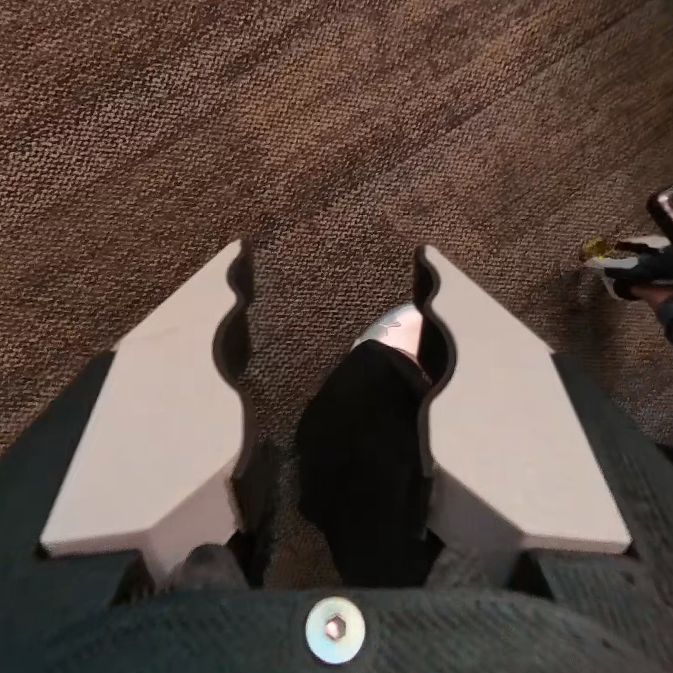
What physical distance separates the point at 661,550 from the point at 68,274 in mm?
647

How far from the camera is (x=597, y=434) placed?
0.078 metres

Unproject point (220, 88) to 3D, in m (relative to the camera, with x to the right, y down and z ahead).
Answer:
(-0.147, -0.317, 0.591)

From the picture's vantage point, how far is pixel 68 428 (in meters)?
0.079

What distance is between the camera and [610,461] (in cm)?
7.4

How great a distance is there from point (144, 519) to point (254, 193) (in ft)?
1.933

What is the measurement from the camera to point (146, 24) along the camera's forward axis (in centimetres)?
57.0

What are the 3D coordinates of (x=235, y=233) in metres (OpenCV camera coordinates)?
(-0.129, -0.135, 0.612)

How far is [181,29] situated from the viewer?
0.577 meters

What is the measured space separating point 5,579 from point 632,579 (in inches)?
2.97

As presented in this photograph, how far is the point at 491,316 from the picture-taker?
103 millimetres

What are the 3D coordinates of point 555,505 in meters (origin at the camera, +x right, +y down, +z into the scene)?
(0.030, 0.023, 0.068)

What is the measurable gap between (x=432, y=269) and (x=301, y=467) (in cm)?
56.7

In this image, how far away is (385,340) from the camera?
0.621 m

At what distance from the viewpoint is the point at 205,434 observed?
3.07 inches

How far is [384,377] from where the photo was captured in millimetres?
562

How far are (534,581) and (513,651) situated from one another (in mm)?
16

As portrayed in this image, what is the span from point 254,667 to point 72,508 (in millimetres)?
34
